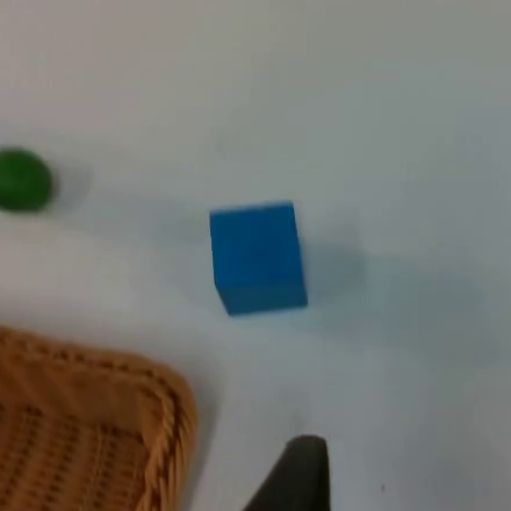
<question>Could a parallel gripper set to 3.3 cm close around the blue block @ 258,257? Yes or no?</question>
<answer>No.</answer>
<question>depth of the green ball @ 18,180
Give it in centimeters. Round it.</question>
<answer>43 cm.</answer>
